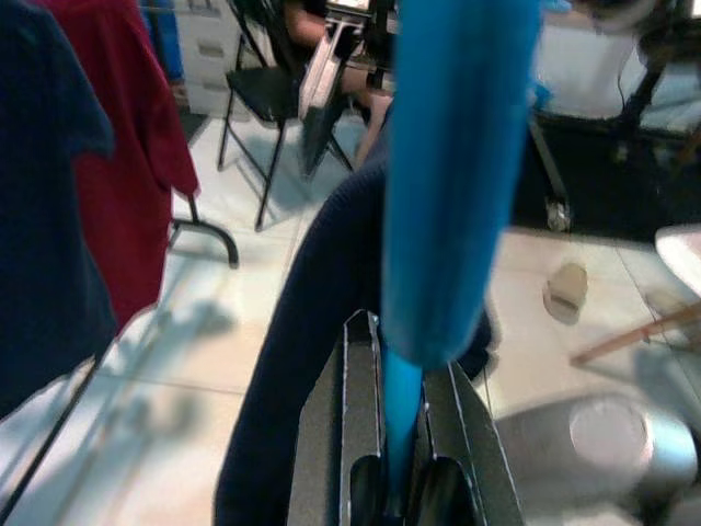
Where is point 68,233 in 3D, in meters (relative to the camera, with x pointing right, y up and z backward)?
(-0.336, 0.037, -0.516)

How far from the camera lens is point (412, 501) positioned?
0.235ft

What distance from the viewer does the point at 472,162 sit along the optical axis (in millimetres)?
63

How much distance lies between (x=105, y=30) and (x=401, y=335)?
670 mm

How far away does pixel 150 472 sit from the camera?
0.881m

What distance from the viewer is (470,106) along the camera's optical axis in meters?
0.060

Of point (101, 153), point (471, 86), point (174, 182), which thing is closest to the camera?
point (471, 86)

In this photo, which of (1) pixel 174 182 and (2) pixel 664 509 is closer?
(2) pixel 664 509

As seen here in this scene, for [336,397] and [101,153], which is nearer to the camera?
[336,397]

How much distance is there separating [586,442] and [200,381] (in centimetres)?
89.9

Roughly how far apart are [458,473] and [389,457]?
1.1 centimetres

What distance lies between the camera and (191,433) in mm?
946

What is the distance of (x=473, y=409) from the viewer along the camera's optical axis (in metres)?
0.076

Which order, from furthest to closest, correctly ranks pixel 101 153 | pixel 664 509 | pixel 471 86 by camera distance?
pixel 101 153 > pixel 664 509 > pixel 471 86

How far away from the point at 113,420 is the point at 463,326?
1094 mm

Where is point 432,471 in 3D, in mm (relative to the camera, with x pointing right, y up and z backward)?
(12, -32, -68)

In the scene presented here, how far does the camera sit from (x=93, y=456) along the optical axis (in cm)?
89.6

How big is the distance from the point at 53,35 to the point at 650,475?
61.4 centimetres

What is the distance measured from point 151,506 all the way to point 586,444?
819 mm

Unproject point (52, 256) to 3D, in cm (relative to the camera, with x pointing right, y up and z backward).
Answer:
(-35.2, 1.0, -51.1)

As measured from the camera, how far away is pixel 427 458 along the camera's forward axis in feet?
0.225

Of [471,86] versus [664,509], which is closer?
[471,86]

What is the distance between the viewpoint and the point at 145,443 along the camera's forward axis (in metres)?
0.924
